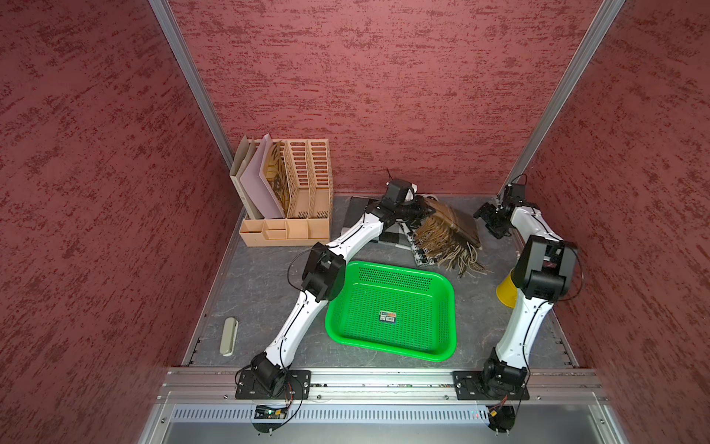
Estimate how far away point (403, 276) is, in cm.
89.5
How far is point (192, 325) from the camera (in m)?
0.884
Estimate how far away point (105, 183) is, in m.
0.581
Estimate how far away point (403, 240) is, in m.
1.047
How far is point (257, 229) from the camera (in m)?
1.013
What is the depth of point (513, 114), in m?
0.968
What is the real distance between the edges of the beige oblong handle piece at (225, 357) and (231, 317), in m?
0.110
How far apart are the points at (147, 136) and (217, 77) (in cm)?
31.5
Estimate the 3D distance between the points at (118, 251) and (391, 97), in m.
0.871
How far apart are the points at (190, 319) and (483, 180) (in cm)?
126.1
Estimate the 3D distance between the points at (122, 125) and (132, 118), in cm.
3.5
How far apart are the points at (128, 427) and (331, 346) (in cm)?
51.4
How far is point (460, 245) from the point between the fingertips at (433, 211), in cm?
15.8
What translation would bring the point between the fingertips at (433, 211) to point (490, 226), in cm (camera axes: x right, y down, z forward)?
19.9, 5.5, 0.4
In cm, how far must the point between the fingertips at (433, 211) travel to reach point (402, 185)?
21.7
